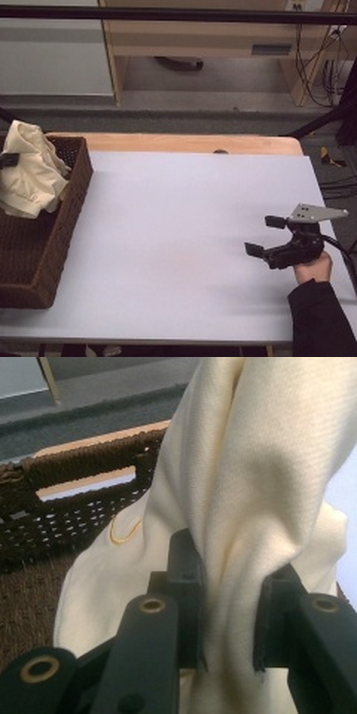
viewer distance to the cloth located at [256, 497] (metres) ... 0.078
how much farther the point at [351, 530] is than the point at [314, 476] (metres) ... 0.280
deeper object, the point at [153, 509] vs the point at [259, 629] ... point at [153, 509]
